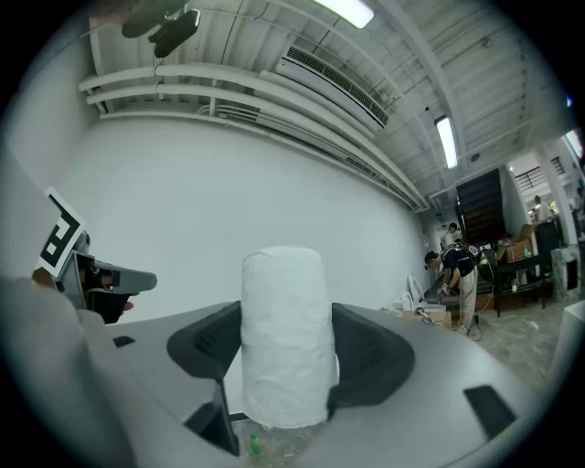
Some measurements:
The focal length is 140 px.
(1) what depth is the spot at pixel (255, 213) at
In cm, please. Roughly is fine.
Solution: Its depth is about 100 centimeters.
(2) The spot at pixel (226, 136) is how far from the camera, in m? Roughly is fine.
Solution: Maybe 1.03 meters.
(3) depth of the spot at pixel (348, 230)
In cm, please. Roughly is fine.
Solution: About 145 centimeters from the camera.
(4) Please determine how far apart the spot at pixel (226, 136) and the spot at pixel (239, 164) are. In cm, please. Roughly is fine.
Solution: 34 centimeters or so.
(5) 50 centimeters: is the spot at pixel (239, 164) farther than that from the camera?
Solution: Yes.
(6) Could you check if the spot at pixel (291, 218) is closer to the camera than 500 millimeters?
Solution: No.
